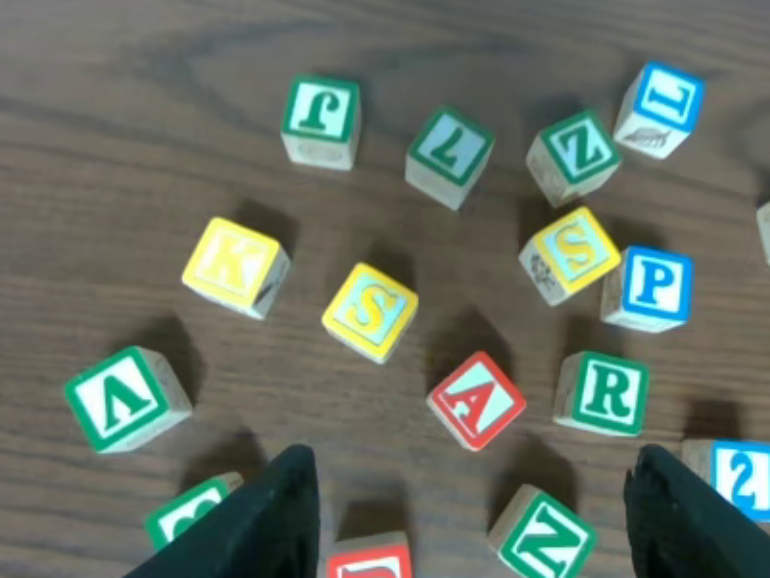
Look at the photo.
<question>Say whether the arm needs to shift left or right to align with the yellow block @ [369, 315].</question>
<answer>left</answer>
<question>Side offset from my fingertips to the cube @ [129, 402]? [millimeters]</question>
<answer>left by 128mm</answer>
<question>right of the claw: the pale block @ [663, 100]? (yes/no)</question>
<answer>yes</answer>
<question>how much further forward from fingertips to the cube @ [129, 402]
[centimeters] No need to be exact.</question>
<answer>12cm</answer>
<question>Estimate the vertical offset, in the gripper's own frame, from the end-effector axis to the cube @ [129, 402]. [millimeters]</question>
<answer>down by 78mm</answer>
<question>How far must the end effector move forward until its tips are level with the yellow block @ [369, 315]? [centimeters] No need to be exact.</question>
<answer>15cm</answer>
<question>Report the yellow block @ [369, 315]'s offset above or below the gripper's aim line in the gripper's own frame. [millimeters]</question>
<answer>down by 59mm</answer>
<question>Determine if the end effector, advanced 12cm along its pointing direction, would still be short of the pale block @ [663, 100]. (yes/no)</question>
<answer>yes</answer>
